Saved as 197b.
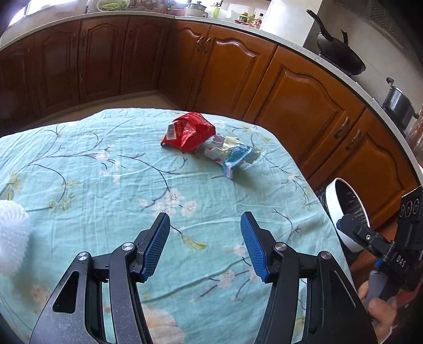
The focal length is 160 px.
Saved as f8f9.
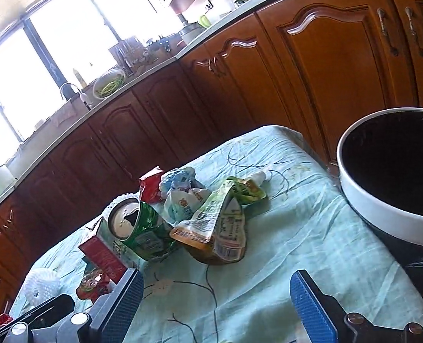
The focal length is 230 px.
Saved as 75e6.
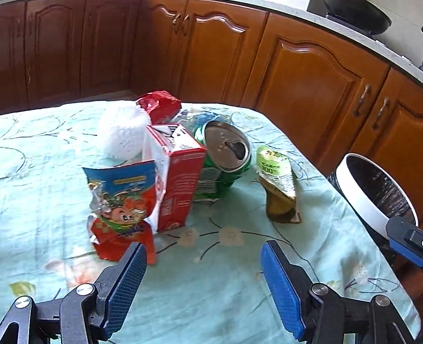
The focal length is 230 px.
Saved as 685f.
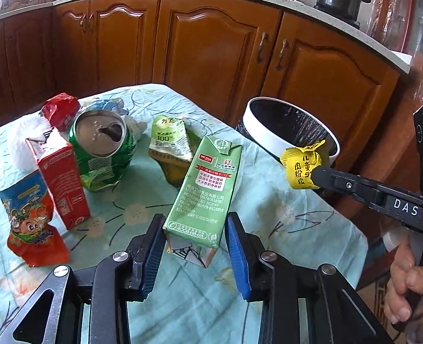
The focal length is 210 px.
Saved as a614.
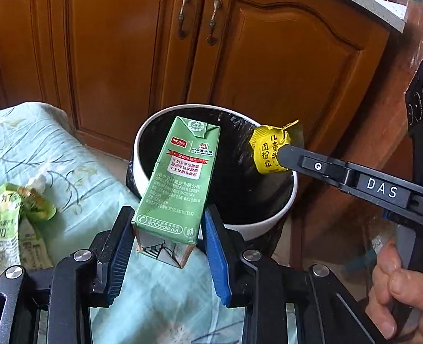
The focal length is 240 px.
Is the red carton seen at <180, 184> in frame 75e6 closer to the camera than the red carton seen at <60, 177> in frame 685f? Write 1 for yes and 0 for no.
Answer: 0
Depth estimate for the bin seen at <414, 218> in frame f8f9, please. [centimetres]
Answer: 11 cm.
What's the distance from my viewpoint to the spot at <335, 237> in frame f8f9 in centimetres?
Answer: 17 cm.
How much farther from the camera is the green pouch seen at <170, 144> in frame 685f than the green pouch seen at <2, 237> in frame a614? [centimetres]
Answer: 11 cm.
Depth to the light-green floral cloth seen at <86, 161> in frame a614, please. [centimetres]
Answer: 25 cm.
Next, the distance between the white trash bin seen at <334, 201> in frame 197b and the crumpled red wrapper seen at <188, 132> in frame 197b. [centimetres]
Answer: 32 cm.
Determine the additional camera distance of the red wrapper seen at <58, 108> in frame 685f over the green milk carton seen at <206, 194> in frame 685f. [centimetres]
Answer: 11 cm.
